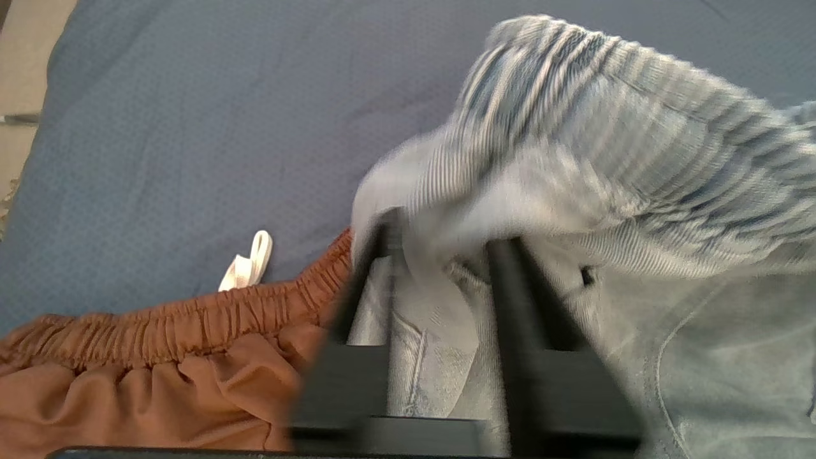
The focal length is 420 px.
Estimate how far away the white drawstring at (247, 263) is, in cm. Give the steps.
True size ≈ 2.6 cm
Opposite edges: (235, 256), (263, 273)
Size in pixels = √((263 − 235)² + (273 − 256)²) = 33 px
Depth = focal length × true size / size in pixels = 420 × 2.6 / 33 = 33.1 cm
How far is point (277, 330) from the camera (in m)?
0.303
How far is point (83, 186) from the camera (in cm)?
38.4
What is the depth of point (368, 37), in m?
0.502
